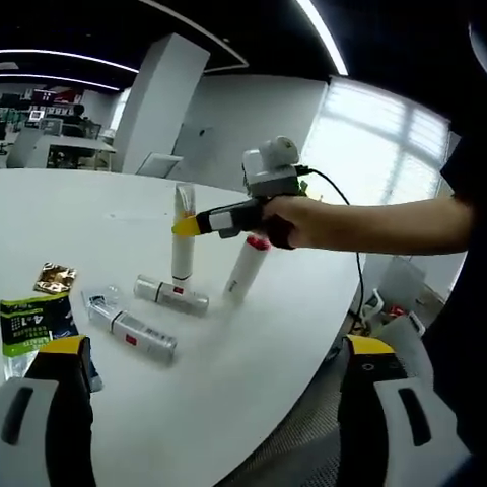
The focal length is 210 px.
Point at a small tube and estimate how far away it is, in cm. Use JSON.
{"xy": [175, 298], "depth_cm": 33.4}
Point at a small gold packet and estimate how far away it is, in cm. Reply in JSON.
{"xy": [55, 279], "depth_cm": 27.2}
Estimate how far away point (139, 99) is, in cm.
231.0
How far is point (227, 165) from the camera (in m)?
3.123
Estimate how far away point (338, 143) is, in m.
2.130
